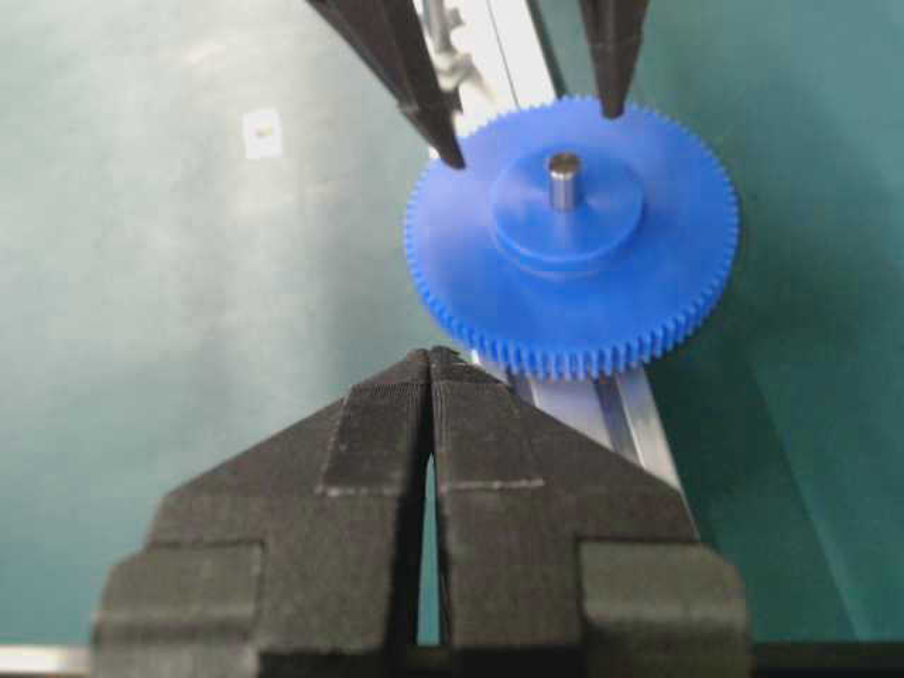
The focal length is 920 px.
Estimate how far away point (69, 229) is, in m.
0.44
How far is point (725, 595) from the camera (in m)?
0.08
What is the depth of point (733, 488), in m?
0.32
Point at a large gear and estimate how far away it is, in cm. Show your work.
Pixel: (585, 293)
Edges: (414, 283), (733, 196)
Apparent size = √((733 - 414)² + (283 - 196)²) = 331 px
True size ≈ 11.6 cm
Depth = focal length × true size / apparent size = 920 × 11.6 / 331 = 32.2 cm
